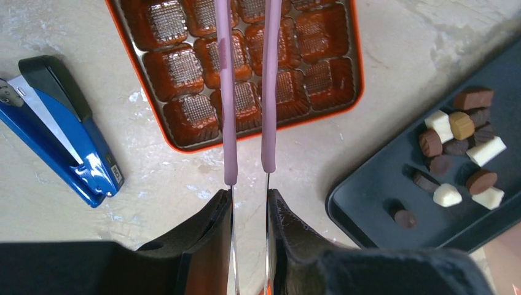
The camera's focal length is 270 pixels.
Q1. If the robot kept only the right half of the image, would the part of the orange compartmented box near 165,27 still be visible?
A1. no

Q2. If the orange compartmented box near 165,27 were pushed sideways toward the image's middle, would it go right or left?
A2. right

